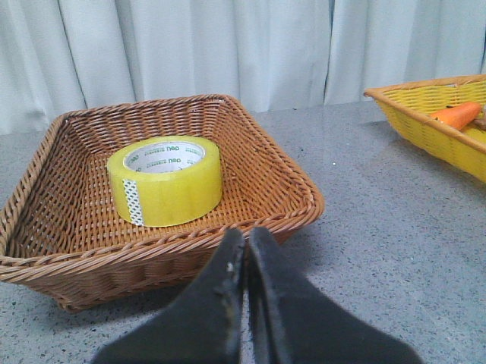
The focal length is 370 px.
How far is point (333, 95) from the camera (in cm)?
71.5
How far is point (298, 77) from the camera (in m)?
0.672
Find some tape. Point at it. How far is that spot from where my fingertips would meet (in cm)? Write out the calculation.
Where the fingertips would meet: pixel (242, 273), depth: about 11.6 cm
Tape: pixel (164, 177), depth: about 33.3 cm
Forward = object depth - fingertip depth = 33.3 - 11.6 = 21.7 cm
Right of the fingertips: about -7.0 cm
Down from the fingertips: about -2.3 cm
Straight-line distance = sqrt(forward^2 + right^2 + down^2) = sqrt(21.7^2 + (-7.0)^2 + (-2.3)^2) = 22.9 cm
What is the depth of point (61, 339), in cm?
26.3
